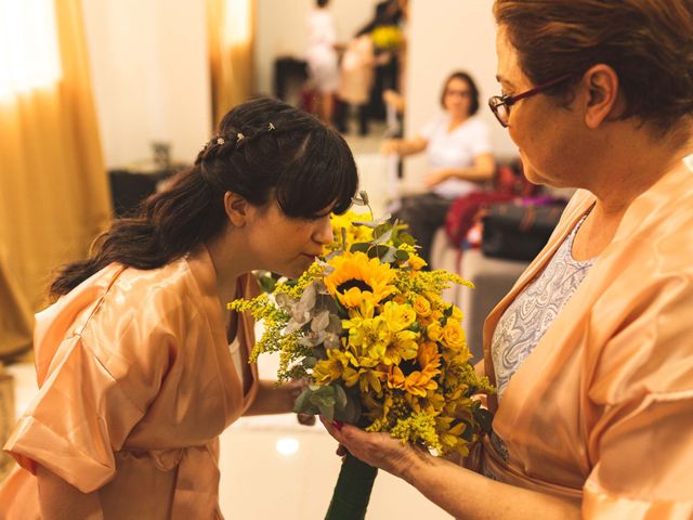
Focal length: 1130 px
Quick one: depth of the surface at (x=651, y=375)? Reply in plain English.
It's roughly 1.46 meters from the lens.
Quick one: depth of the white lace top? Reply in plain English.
It's roughly 1.75 meters from the lens.
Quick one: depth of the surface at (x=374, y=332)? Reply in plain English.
It's roughly 1.63 meters from the lens.
